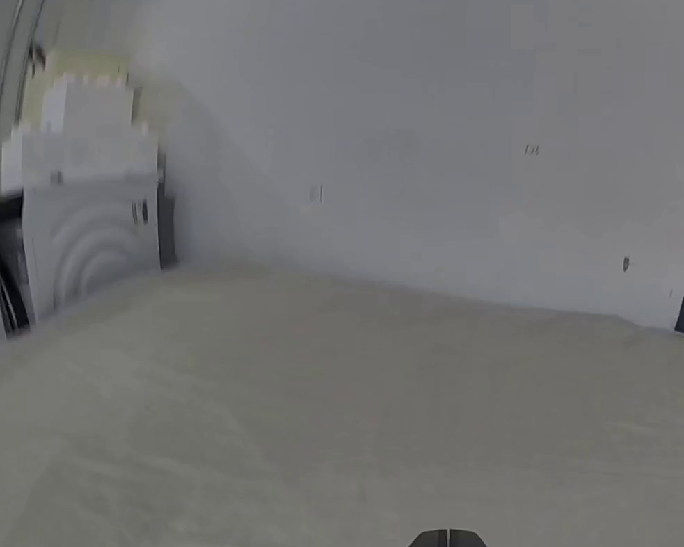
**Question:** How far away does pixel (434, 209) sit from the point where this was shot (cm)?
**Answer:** 114.7

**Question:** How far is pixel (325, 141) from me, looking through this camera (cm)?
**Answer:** 124.4

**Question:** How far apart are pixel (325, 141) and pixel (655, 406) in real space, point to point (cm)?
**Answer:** 114.5

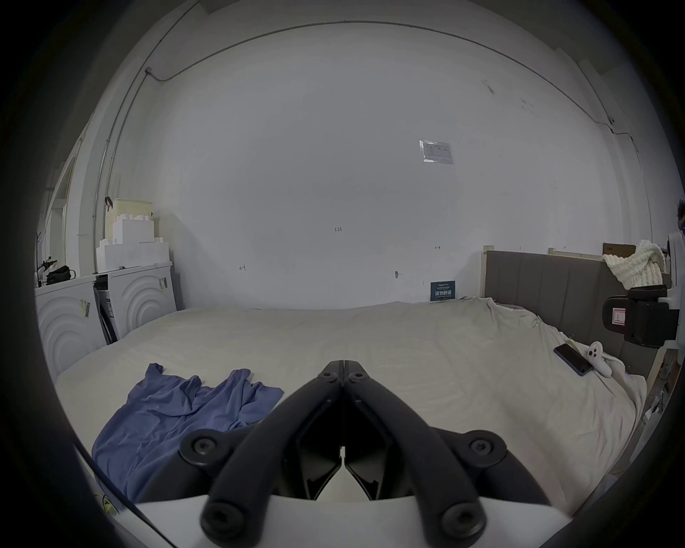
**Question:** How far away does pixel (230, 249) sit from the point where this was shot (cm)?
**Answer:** 121.0

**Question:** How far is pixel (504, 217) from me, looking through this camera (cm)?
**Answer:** 109.1

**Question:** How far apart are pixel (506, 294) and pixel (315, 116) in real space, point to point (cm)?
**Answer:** 156.6

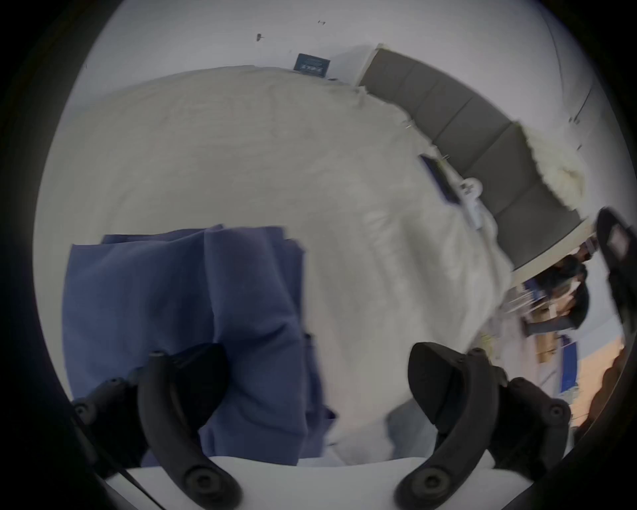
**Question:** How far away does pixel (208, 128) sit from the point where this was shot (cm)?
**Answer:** 20.8

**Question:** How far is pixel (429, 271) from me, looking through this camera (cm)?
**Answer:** 24.4

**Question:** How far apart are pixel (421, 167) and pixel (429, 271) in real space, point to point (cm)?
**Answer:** 30.4

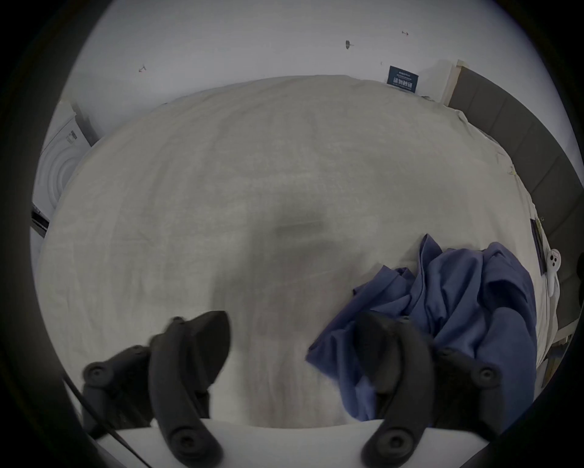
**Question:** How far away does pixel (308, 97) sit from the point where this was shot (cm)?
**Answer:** 32.1

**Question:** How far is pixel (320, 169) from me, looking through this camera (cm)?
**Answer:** 18.8

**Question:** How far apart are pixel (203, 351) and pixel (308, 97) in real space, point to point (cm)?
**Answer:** 46.5

